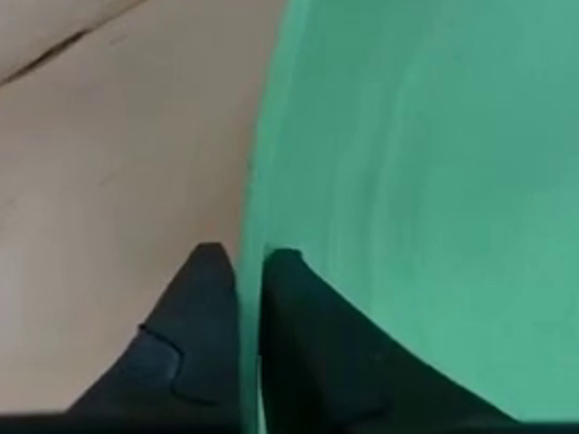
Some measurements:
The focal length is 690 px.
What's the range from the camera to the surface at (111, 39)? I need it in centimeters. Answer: 11.1
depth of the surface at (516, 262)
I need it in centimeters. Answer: 13.7
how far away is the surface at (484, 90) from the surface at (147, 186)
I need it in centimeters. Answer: 6.2
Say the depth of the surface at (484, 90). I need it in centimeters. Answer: 12.6
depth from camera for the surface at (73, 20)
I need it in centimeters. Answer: 10.9
